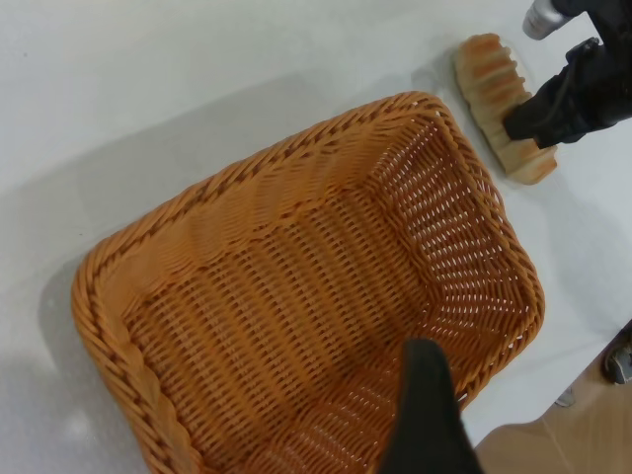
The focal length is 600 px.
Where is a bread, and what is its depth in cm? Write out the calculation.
Location: (489, 74)
Edge pixels: (470, 38), (537, 182)
Apparent size = √((537 − 470)² + (182 − 38)²) = 159 px
Real size ≈ 15.2 cm
Depth = focal length × real size ÷ apparent size = 600 × 15.2 ÷ 159 = 57.4 cm
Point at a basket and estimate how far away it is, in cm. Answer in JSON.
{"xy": [296, 159], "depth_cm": 38.9}
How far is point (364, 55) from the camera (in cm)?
54.3
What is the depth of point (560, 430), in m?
1.82
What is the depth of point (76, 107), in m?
0.41
